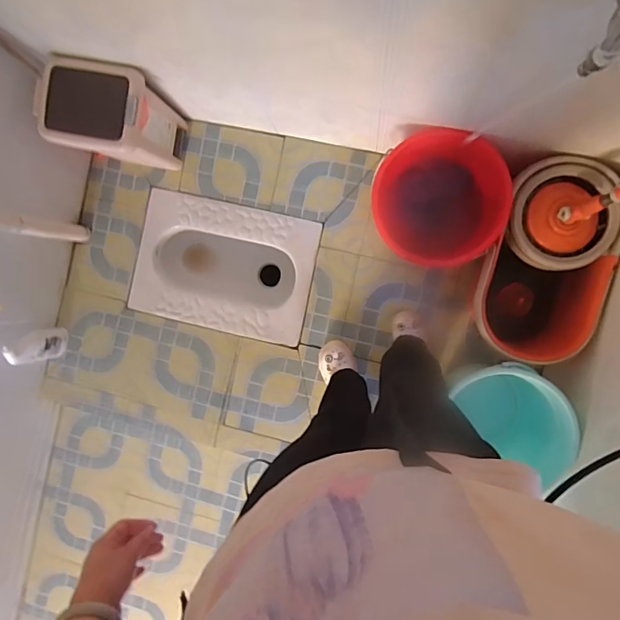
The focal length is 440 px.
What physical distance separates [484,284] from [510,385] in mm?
261

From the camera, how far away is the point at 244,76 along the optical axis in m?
1.19

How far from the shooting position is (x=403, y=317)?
4.384 feet

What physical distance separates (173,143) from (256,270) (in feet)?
1.67

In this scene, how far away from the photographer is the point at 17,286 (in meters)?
1.27

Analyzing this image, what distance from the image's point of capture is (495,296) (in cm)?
126.9

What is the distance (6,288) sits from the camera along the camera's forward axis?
4.027 ft

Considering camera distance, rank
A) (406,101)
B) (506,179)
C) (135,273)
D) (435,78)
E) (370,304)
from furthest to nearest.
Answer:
(135,273) → (370,304) → (506,179) → (406,101) → (435,78)

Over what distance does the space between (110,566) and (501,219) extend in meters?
1.04

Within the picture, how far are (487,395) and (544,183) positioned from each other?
53.6cm

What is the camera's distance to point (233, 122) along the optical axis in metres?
1.38

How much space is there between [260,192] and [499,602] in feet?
4.53

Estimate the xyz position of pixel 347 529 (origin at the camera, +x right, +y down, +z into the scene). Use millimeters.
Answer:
(21, 124, 252)

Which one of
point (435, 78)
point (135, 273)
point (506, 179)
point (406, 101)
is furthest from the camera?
point (135, 273)

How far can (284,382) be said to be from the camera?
1468mm

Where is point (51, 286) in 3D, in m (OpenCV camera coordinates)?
(-0.839, -0.078, 1.433)

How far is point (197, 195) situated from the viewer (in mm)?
1469

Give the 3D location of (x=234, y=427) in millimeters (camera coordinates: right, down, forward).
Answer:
(-254, 397, 1504)

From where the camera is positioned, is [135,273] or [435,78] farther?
[135,273]

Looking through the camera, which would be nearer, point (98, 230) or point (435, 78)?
point (435, 78)

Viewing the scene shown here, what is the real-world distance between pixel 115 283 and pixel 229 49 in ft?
2.78

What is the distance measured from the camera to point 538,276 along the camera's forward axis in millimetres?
1200
